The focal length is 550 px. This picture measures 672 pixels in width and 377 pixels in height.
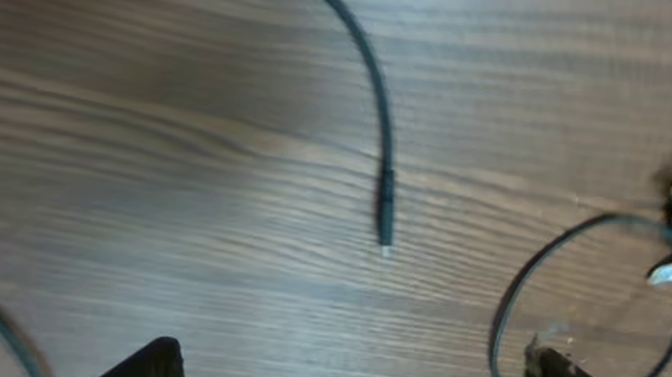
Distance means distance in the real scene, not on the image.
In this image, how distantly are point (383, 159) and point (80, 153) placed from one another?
127mm

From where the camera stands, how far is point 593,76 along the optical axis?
24.2cm

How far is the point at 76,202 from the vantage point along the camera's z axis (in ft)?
0.77

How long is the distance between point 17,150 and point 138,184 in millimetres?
48

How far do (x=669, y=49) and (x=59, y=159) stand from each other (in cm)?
27.0

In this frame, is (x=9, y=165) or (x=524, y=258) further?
(x=524, y=258)

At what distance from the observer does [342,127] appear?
0.777 feet

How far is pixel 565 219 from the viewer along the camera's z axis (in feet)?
0.89

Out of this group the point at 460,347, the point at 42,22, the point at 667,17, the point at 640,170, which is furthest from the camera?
the point at 460,347

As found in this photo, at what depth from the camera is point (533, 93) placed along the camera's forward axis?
0.24 meters

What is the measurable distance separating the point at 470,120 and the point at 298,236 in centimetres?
9.4

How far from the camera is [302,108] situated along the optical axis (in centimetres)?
23.1

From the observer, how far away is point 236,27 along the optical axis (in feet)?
0.71

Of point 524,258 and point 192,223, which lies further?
point 524,258

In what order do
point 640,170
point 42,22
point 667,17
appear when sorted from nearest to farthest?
point 42,22, point 667,17, point 640,170

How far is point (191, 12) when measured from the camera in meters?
0.21

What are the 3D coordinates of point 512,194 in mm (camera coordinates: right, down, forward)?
(85, 3, 260)

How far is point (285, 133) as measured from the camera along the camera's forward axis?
0.770ft

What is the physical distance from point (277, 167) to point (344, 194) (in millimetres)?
33

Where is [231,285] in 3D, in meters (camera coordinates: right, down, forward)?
(-0.049, 0.045, 0.261)

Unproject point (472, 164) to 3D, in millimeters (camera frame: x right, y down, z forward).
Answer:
(63, -11, 251)

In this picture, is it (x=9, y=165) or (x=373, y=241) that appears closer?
(x=9, y=165)

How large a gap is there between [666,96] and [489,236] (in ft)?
0.35
